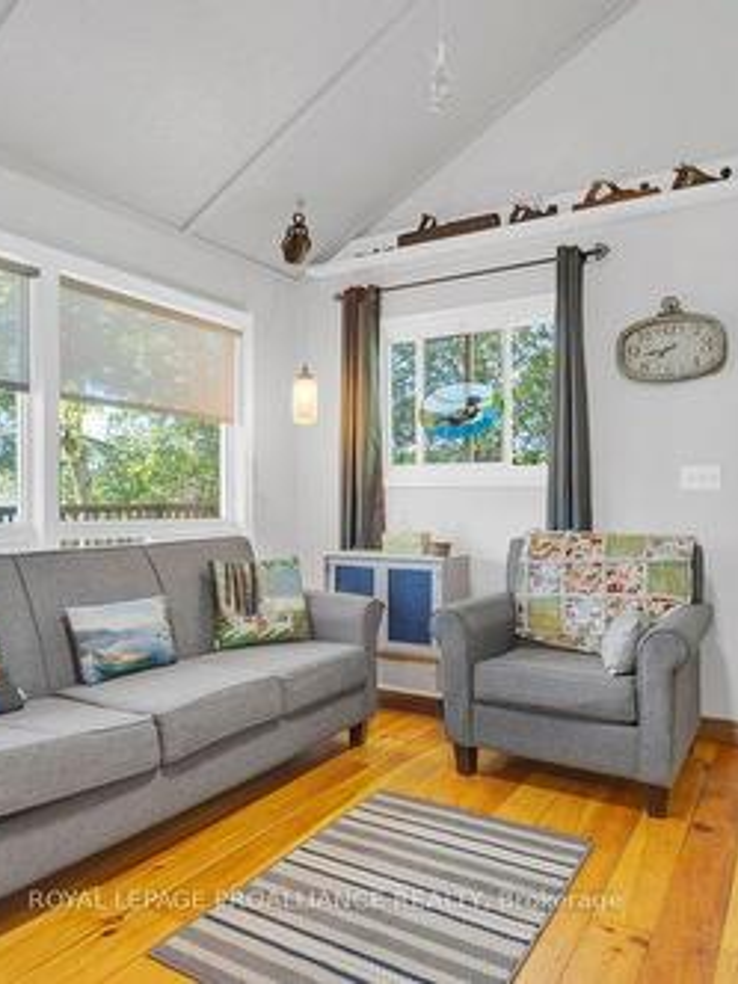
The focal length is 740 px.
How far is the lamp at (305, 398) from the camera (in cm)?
421.9
